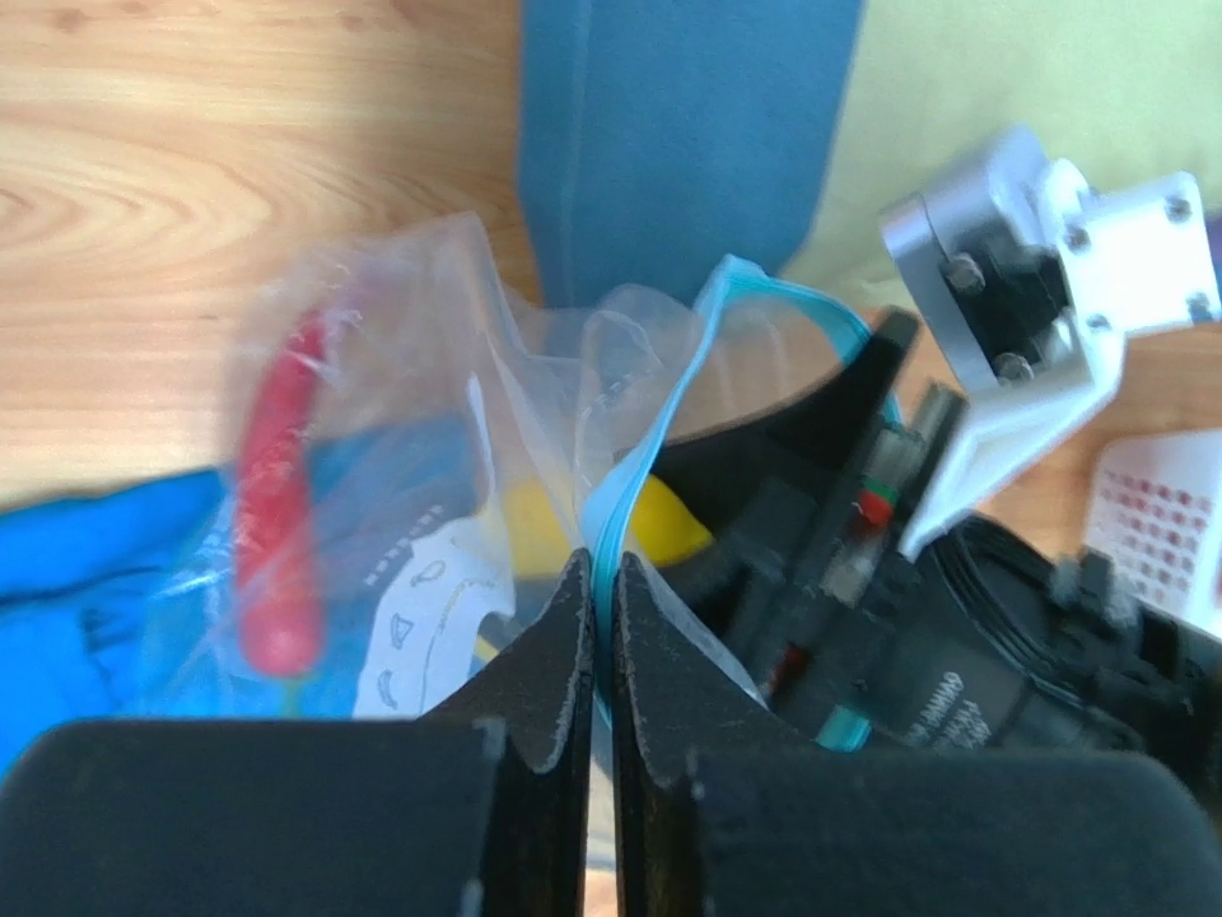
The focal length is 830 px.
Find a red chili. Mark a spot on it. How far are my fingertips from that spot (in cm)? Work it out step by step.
Where the fingertips would meet: at (606, 572), depth ~ 14.9 cm
Red chili: at (279, 590), depth ~ 32.8 cm
Ahead = object depth - fingertip depth = 32.8 - 14.9 = 17.9 cm
Right of the fingertips ~ -13.1 cm
Down from the fingertips ~ 3.0 cm
Straight-line distance = sqrt(ahead**2 + right**2 + down**2) = sqrt(17.9**2 + (-13.1)**2 + 3.0**2) = 22.4 cm
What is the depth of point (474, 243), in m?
0.34
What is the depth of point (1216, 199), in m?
0.32
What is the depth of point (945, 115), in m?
0.26
